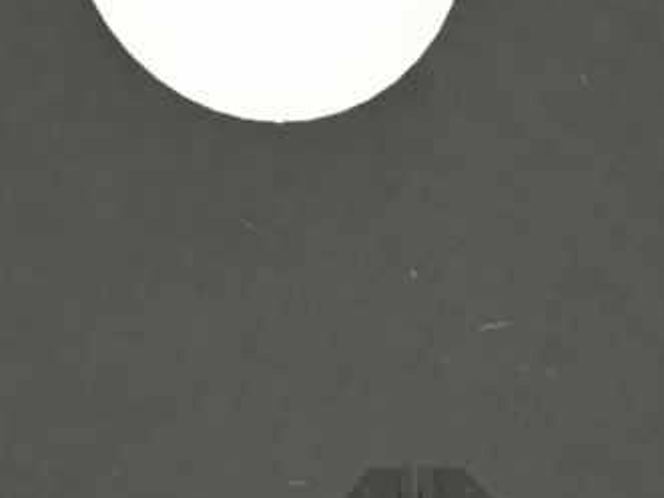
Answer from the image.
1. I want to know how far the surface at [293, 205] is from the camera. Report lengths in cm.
The z-distance from the camera to the surface at [293, 205] is 35.7 centimeters.
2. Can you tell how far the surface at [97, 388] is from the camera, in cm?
The surface at [97, 388] has a depth from the camera of 39.9 centimeters.
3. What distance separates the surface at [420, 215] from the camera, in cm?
The z-distance from the camera to the surface at [420, 215] is 35.8 centimeters.
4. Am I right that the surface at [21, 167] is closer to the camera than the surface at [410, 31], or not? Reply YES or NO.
NO
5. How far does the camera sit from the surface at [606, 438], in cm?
The z-distance from the camera to the surface at [606, 438] is 40.9 centimeters.
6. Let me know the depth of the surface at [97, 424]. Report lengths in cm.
Along the camera's viewing axis, the surface at [97, 424] is 40.8 centimeters out.
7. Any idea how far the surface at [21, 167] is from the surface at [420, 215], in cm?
The segment joining the surface at [21, 167] and the surface at [420, 215] has a length of 17.5 centimeters.
